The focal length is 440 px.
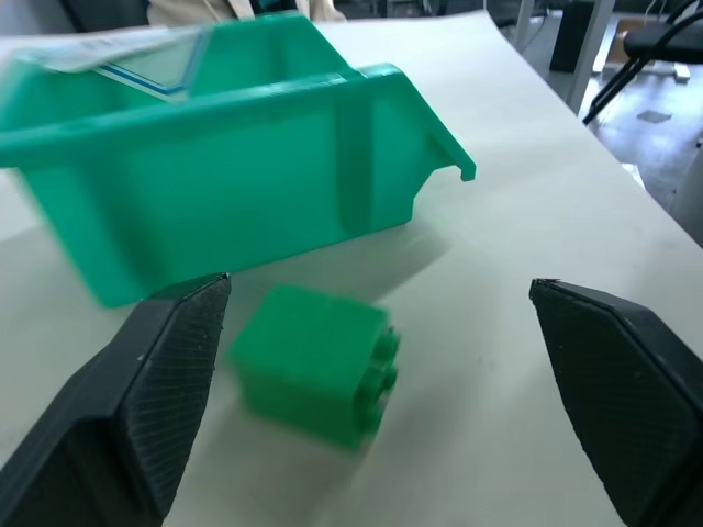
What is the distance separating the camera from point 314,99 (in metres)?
0.169

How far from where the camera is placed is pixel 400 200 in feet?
0.723

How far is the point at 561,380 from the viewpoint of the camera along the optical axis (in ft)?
0.283

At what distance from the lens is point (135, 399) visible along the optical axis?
58 millimetres

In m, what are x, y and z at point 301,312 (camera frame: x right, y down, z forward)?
(-0.016, 0.016, 0.144)

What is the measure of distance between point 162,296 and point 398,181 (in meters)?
0.152

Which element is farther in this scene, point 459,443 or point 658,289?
point 658,289

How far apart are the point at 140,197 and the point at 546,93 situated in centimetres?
36.0

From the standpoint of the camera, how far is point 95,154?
15.4 centimetres

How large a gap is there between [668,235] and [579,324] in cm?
19.8

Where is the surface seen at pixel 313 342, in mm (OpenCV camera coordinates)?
(-11, 24, 135)

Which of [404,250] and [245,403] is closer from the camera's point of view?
[245,403]

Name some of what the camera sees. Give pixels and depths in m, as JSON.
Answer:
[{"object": "block", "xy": [313, 363], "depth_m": 0.129}]

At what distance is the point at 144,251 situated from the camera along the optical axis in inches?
7.33

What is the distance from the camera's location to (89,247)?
177mm

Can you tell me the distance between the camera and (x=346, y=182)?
20.1 cm
